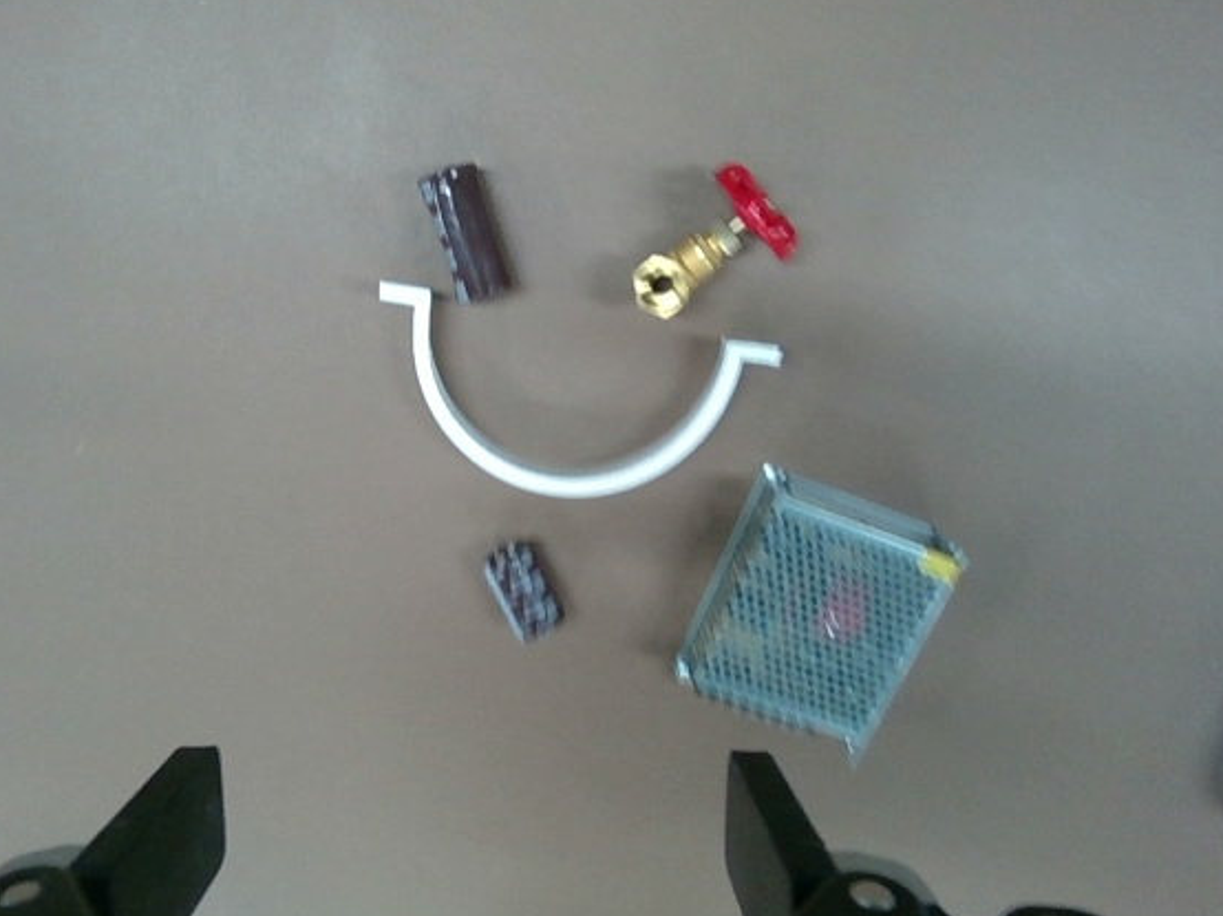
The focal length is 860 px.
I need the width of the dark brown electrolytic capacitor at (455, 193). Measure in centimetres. 2.5 centimetres
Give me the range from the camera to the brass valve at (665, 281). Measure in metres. 0.414 metres
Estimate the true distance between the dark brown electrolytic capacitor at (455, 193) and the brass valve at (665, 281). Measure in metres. 0.109 metres
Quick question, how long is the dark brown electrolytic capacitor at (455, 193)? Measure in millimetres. 62 millimetres
